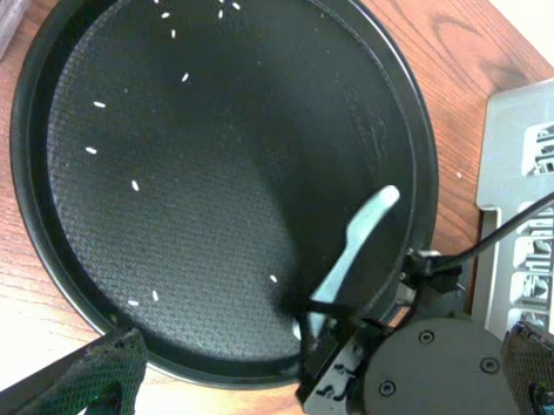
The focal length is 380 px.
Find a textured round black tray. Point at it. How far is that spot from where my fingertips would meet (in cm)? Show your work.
Where the fingertips would meet: at (321, 344), depth ~ 9.5 cm
Textured round black tray: at (256, 144), depth ~ 31.9 cm
Forward = object depth - fingertip depth = 31.9 - 9.5 = 22.4 cm
Right of the fingertips ~ -5.7 cm
Down from the fingertips ~ -8.8 cm
Total distance = sqrt(forward**2 + right**2 + down**2) = sqrt(22.4**2 + (-5.7)**2 + (-8.8)**2) = 24.7 cm
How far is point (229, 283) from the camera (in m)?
0.299
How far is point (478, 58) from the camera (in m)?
0.506
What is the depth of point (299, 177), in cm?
33.9
